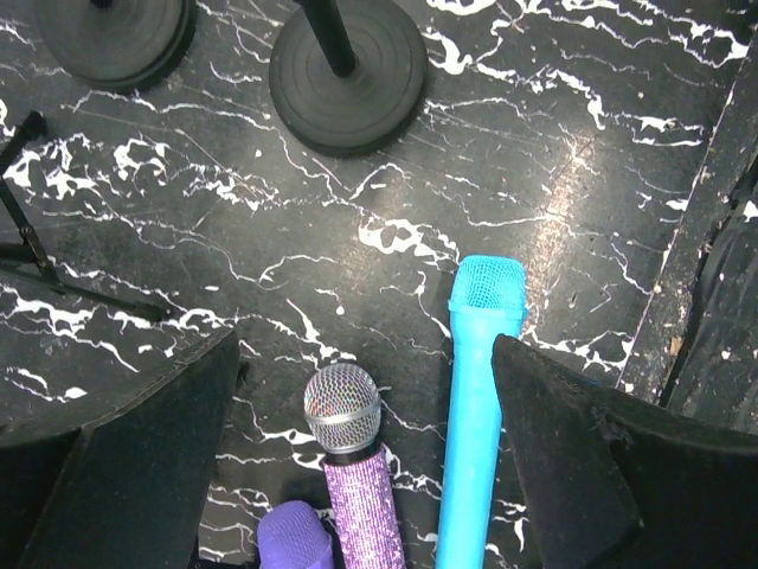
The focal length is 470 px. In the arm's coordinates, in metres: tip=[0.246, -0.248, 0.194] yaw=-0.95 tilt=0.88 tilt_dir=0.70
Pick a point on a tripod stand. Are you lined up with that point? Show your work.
Tripod stand: at (27, 254)
Spot straight below the gripper: (389, 315)
Gap right in the picture ≈ -0.255 m
Gap up in the picture ≈ 0.041 m
Picture right, in the arm's axes = (cos(yaw), sin(yaw)) = (cos(-0.95), sin(-0.95)) = (0.582, -0.813)
Picture up, in the arm's axes = (-sin(yaw), cos(yaw)) = (0.813, 0.582)
Move = gap right × picture right + gap up × picture up = -0.255 × (0.582, -0.813) + 0.041 × (0.813, 0.582) = (-0.115, 0.231) m
Target = tip + move = (0.246, -0.248) + (-0.115, 0.231) = (0.131, -0.017) m
Distance to move = √((-0.115)² + 0.231²) = 0.258 m
Lined up (within 0.02 m)? 0.258 ≥ 0.02, so no
